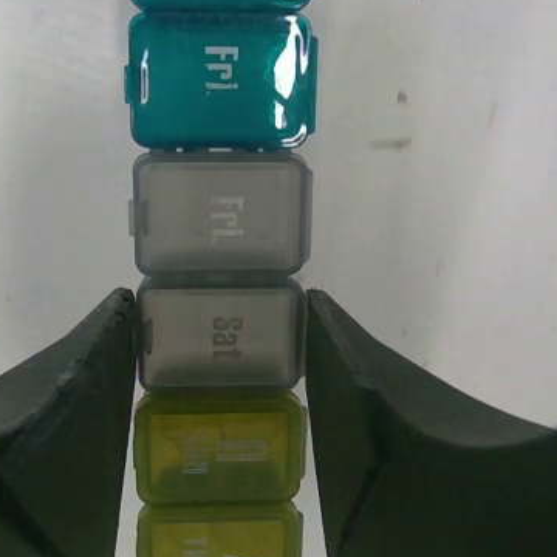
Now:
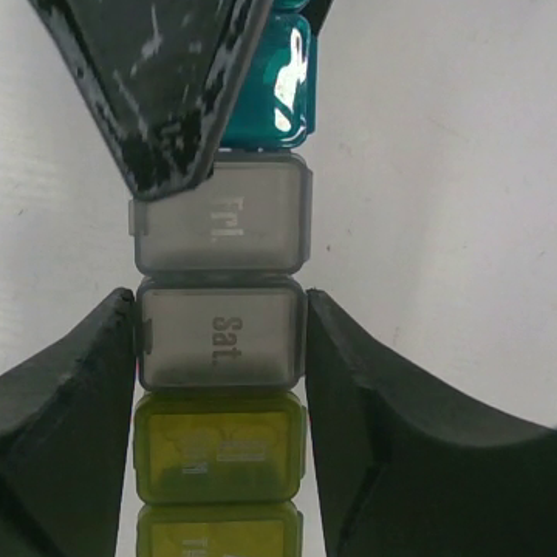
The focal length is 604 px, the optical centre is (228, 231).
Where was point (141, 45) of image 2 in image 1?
moved
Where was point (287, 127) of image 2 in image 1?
moved
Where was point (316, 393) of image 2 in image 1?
on the gripper
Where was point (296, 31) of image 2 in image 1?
moved
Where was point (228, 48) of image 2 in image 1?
moved
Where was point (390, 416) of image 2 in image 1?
on the gripper
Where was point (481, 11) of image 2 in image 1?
out of view
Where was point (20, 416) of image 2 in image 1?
on the gripper
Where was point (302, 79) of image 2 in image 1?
moved
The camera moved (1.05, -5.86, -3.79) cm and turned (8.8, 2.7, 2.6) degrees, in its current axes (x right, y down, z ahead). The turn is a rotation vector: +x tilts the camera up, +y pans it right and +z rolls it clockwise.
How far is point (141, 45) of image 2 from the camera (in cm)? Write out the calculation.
Same point in image 1: it moved, so can't triangulate
Depth ≈ 8.9 cm
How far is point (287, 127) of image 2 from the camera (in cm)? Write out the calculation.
Same point in image 1: it moved, so can't triangulate
Depth ≈ 13.0 cm
